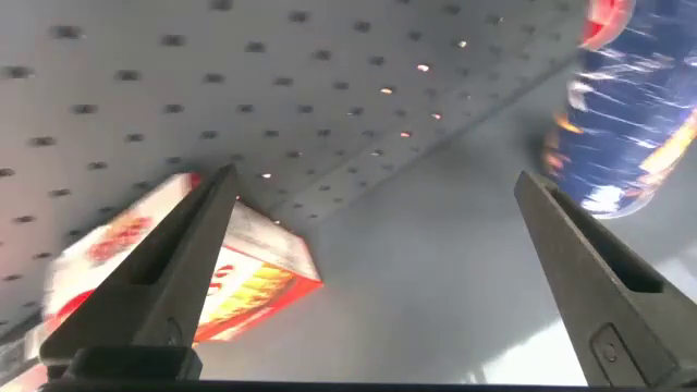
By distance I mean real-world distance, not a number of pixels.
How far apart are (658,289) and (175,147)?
0.190 m

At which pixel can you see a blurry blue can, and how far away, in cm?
[626,120], 15.4 cm

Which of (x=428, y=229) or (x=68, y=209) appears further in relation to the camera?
(x=428, y=229)

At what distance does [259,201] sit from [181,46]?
0.116 m

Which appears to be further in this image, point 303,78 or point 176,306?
point 303,78

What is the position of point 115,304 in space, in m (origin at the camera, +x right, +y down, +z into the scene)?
(-0.048, 0.021, 0.073)

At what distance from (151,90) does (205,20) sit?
3.9 centimetres

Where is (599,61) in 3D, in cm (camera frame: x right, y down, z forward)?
(10.4, -5.7, 14.5)

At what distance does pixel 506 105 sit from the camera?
28.0 centimetres

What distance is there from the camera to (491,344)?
219 millimetres

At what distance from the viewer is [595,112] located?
163mm

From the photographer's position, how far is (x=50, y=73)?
0.129 metres

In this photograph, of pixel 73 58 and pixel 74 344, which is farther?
pixel 73 58

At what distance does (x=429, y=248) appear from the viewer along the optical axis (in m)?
0.254

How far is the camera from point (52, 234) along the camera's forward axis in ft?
0.606

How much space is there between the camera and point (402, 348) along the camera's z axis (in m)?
0.234

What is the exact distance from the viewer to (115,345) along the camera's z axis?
6.5 cm

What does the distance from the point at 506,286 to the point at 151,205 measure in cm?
21.2
